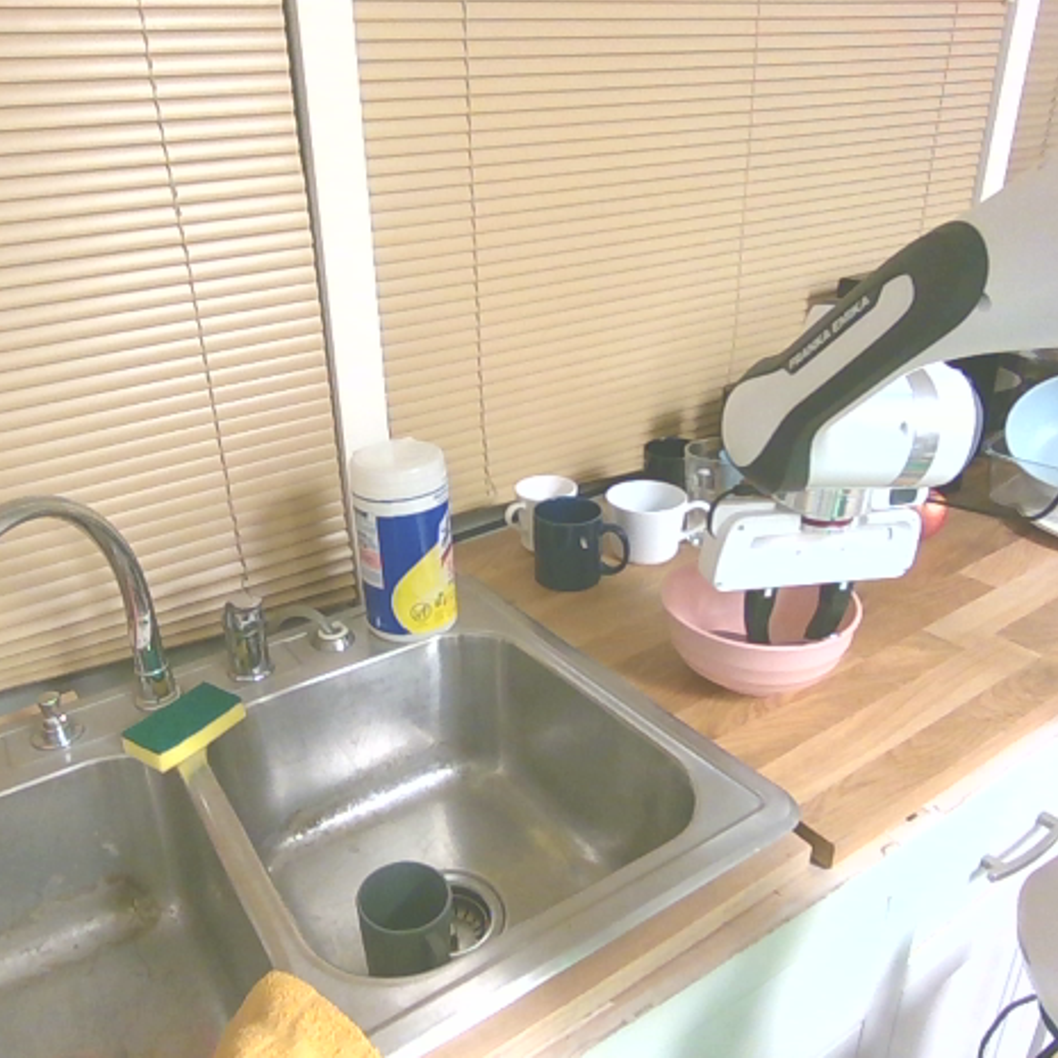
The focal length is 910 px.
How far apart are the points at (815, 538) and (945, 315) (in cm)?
33.6
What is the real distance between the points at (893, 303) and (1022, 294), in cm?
6.8
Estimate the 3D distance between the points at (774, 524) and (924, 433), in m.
0.17
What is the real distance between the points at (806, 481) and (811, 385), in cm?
8.5
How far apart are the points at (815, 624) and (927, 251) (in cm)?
45.0
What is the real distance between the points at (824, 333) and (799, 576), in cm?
29.5
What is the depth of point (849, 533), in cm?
80.6
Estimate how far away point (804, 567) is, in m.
0.81
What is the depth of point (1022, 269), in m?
0.47
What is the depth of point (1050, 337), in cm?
48.9
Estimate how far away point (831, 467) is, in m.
0.64
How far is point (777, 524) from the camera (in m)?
0.79
